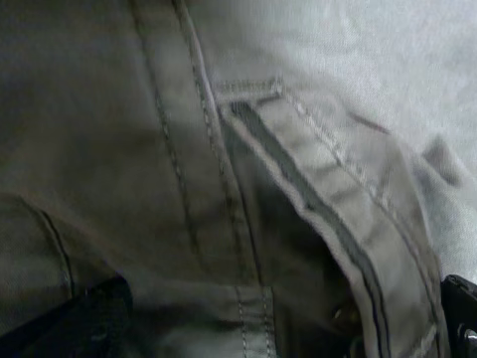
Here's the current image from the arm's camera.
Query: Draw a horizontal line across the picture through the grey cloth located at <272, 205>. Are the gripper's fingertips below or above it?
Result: below
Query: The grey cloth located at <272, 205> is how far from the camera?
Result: around 113mm
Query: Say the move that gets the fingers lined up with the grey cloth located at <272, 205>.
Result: 3mm left, 14mm up
